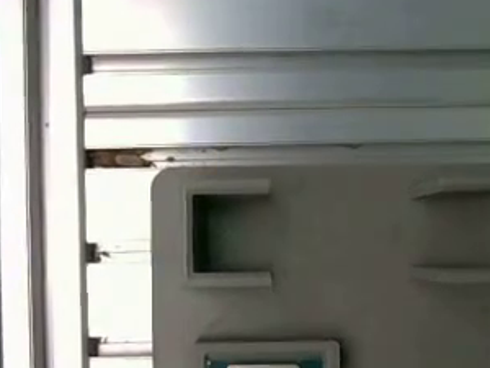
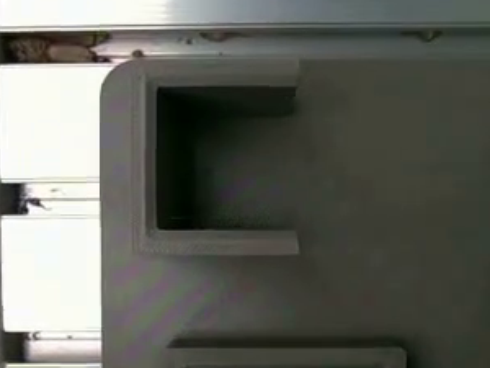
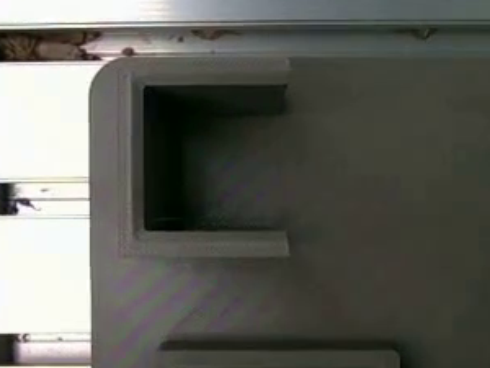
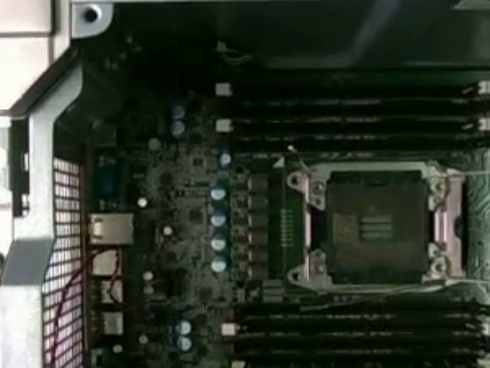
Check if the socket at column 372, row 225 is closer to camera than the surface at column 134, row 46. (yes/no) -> No
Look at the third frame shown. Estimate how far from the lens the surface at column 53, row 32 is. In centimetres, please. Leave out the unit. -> 17.3
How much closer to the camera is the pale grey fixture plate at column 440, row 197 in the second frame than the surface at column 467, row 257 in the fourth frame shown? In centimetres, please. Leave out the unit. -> 21.0
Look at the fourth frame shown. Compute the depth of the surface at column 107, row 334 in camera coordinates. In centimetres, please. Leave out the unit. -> 36.1
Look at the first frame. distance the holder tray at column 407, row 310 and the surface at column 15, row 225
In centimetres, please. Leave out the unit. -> 16.8
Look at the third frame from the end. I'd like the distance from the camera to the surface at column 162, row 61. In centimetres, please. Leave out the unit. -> 13.3
